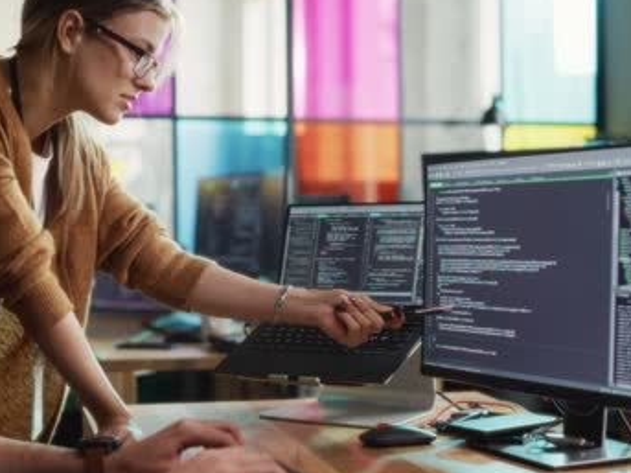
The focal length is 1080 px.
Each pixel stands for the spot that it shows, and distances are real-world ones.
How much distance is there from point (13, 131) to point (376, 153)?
2.94 m

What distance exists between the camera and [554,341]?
158cm

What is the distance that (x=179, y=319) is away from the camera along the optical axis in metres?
3.71

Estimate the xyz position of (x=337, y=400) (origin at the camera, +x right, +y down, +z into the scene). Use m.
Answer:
(0.04, 0.32, 2.10)

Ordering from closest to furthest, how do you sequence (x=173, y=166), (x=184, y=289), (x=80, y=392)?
(x=80, y=392) → (x=184, y=289) → (x=173, y=166)

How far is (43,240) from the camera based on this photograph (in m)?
1.75

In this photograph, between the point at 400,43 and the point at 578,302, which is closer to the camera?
the point at 578,302

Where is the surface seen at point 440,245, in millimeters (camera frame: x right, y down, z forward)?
(207, 15, 1813)

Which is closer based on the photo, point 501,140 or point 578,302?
point 578,302

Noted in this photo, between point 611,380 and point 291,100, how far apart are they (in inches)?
126

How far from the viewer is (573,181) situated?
61.3 inches

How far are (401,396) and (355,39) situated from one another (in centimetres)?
287

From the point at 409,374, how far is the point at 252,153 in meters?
2.62

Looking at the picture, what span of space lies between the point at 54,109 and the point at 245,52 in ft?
8.59

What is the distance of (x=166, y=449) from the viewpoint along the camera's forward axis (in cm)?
140

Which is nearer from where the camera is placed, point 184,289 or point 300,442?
point 300,442

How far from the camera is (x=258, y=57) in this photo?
4562 mm

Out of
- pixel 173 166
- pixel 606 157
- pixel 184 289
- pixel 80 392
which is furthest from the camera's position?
pixel 173 166

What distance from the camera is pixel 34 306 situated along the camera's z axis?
1777mm

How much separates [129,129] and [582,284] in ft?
10.2

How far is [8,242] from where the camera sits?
171 centimetres

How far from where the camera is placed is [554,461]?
1.55 meters

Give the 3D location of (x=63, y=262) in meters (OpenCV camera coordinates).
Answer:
(-0.49, 0.05, 2.10)
